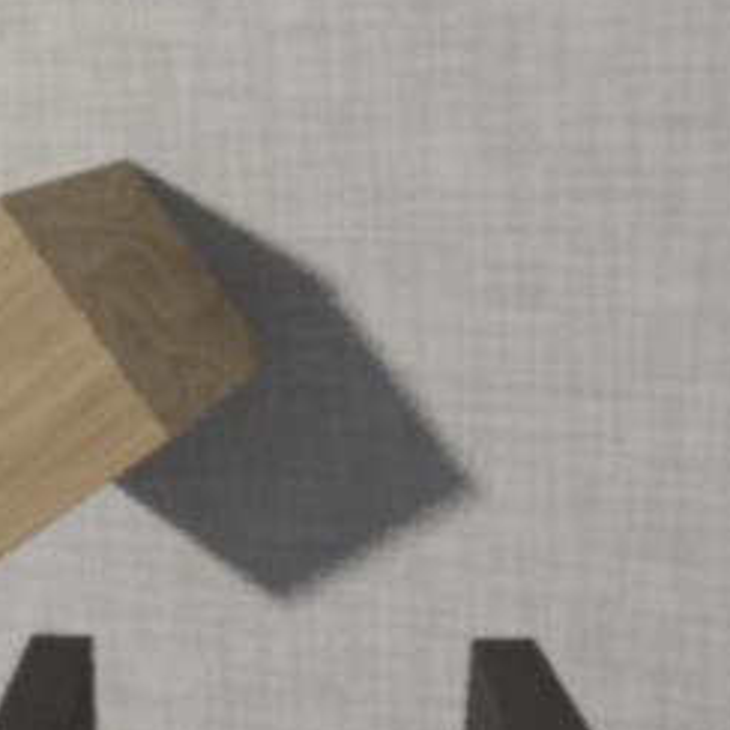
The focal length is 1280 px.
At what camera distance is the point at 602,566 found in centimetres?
29.4

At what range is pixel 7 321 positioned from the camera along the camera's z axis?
250 millimetres

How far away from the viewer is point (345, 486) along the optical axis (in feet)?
1.002

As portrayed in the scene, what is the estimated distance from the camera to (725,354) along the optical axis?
0.898 feet
